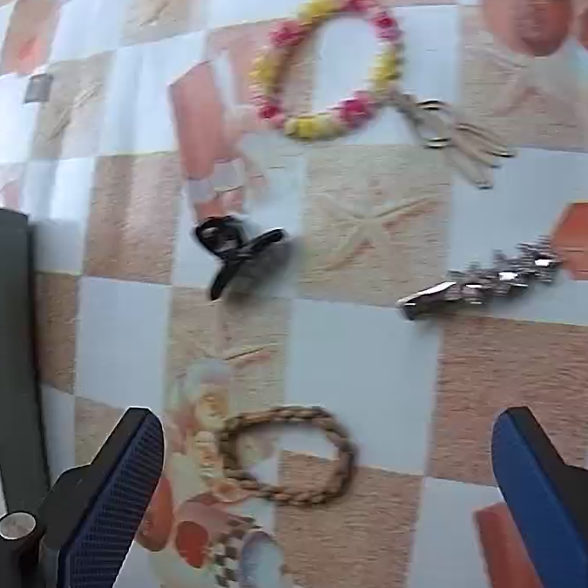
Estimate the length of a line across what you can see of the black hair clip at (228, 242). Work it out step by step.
True size: about 2.7 cm
Endpoints: (208, 219), (250, 268)
Size in the image = sqrt((250 - 208)^2 + (268 - 219)^2) = 65 px
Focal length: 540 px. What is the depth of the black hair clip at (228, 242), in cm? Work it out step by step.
Distance = focal length * true size / size in the image = 540 * 2.7 / 65 = 22.4 cm
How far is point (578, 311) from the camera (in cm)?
18.5
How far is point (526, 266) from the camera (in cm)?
19.0
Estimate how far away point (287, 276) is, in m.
0.228
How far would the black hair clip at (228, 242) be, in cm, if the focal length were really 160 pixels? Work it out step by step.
Distance = focal length * true size / size in the image = 160 * 2.7 / 65 = 6.6 cm
